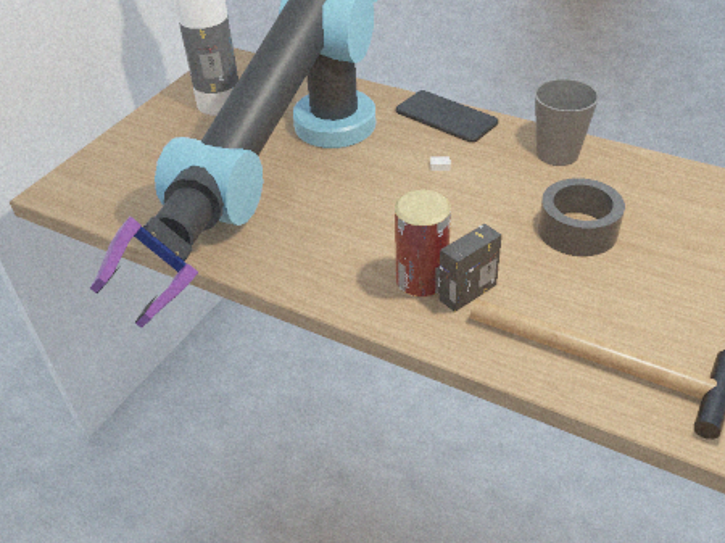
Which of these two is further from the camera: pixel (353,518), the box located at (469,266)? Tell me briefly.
Pixel (353,518) is more distant.
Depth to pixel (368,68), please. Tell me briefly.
2.7 metres from the camera.
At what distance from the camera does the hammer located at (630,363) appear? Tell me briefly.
Maybe 0.9 metres.
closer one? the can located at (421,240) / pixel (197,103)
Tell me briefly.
The can located at (421,240), I think.
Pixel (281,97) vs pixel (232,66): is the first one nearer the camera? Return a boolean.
true
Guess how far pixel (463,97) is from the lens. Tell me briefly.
Depth: 2.6 metres.
